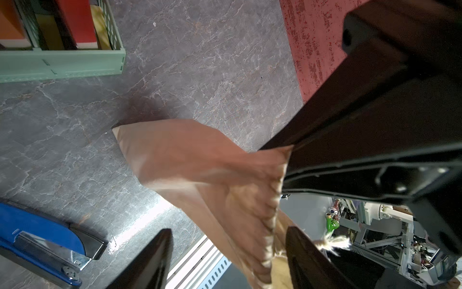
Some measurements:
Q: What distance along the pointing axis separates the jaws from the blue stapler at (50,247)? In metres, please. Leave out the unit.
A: 0.078
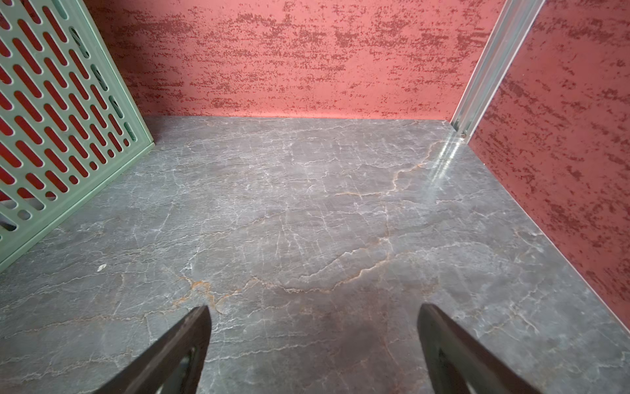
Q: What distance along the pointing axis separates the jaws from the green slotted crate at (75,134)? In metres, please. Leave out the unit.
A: 0.175
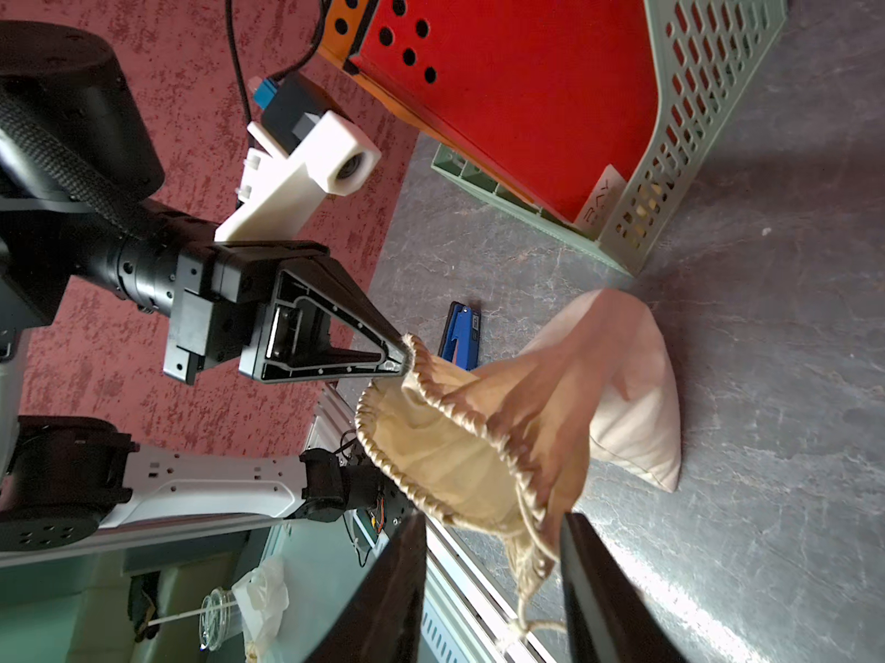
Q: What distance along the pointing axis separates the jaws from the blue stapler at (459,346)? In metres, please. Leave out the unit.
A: 0.394
